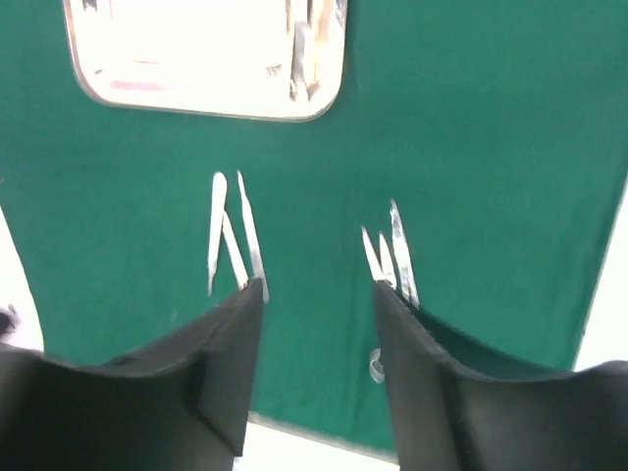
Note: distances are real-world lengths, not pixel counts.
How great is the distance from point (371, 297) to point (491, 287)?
9.7cm

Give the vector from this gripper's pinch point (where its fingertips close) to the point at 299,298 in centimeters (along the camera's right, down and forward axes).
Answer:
(-1.9, 3.5, 21.1)

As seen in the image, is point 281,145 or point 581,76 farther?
point 281,145

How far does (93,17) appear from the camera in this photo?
0.33 m

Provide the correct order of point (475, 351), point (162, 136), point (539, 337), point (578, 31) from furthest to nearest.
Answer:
point (162, 136) → point (539, 337) → point (578, 31) → point (475, 351)

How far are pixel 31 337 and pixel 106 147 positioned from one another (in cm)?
32.3

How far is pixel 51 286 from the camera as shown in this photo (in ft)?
1.54

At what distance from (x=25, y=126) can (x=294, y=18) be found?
1.029 ft

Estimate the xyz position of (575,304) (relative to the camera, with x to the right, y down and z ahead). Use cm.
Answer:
(19.0, 4.7, 28.6)

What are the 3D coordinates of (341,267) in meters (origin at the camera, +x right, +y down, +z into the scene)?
(0.017, 0.022, 0.336)

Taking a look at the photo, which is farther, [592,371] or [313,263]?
[313,263]

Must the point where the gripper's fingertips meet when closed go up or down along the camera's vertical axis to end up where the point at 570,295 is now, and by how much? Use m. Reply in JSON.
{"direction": "down", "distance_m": 0.023}

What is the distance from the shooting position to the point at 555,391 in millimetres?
40

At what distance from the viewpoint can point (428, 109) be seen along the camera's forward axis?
0.27 meters

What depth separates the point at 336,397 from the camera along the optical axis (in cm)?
38.5

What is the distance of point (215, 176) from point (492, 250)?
24.0cm

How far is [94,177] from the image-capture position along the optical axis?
389mm

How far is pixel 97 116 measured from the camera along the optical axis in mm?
363

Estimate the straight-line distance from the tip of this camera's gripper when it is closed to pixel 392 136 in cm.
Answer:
17.6

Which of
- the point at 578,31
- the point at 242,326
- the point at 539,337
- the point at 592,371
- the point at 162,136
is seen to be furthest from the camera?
the point at 162,136

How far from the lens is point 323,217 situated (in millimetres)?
326

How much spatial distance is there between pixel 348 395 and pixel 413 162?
0.768 ft

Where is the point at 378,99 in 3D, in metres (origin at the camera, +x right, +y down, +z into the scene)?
(0.041, -0.104, 0.282)

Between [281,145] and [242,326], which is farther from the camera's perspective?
[281,145]

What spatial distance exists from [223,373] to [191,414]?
0.02 metres

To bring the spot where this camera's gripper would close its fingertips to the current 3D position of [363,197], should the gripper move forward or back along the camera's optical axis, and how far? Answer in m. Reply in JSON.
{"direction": "forward", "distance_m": 0.160}

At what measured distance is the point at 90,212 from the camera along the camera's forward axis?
0.41 metres
